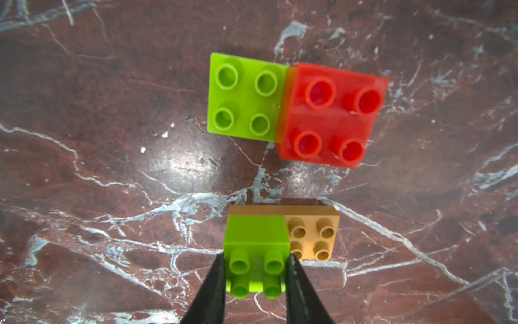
<question>Which sideways nudge to the red square at (334, 111) is the risky one with the flat lime-green square at (245, 95) nearby, left or right from the camera's view?</question>
<answer>left</answer>
<question>If my eyes are on the red square at (334, 111) and I'm where the camera is, should I glance left or right to spot the flat lime-green square at (245, 95)?</question>
<answer>left</answer>
<question>Does a band rising from the image's bottom edge touch the lime-green lego brick at (256, 232) before it touches the red square at (334, 111)?</question>
<answer>yes</answer>
